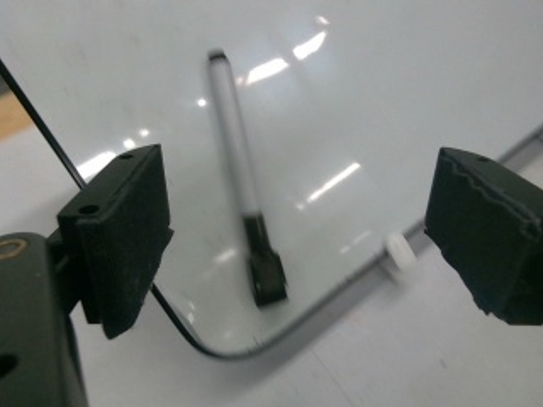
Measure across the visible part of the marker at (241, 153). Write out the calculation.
Real span ≈ 12.1 cm
Opposite edges: (220, 51), (272, 302)
Apparent span = √((272 - 220)² + (302 - 51)²) = 256 px
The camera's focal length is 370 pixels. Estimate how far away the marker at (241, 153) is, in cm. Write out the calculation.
Depth = focal length × real span / apparent span = 370 × 12.1 / 256 = 17.5 cm
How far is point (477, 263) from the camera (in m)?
0.09
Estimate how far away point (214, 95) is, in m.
0.17
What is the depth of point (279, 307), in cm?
18.6
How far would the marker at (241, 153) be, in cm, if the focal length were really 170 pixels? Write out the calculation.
Depth = focal length × real span / apparent span = 170 × 12.1 / 256 = 8.0 cm
